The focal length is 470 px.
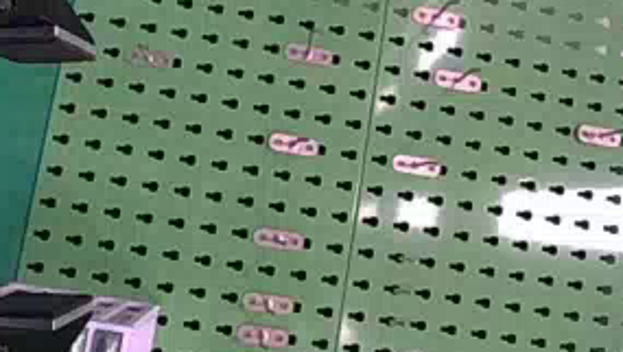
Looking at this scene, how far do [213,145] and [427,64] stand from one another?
0.37 metres

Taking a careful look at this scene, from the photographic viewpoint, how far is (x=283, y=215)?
738 mm

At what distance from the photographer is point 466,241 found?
2.501 ft

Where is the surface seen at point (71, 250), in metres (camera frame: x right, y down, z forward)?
(-0.367, 0.113, 0.704)

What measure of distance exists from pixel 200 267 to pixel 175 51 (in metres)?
0.34

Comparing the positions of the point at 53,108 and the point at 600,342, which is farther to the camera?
the point at 600,342

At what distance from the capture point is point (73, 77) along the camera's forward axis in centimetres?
73.5

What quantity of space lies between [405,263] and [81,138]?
0.54 m

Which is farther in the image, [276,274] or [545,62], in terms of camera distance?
[545,62]

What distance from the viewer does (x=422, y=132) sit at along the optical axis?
2.517ft

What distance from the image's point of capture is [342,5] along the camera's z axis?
78.3cm

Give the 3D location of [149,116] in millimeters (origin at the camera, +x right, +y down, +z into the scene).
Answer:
(-254, -92, 730)

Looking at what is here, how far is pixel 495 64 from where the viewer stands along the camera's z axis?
788mm

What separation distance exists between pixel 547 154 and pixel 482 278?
0.23m

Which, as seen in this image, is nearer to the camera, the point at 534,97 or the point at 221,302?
the point at 221,302

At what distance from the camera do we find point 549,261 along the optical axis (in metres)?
0.77

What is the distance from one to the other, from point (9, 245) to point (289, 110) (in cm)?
45.9

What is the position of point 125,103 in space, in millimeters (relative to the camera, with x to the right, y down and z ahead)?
(-291, -113, 728)

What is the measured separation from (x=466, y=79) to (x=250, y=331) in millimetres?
530

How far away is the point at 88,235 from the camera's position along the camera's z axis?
0.71m

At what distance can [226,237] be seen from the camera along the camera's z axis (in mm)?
727
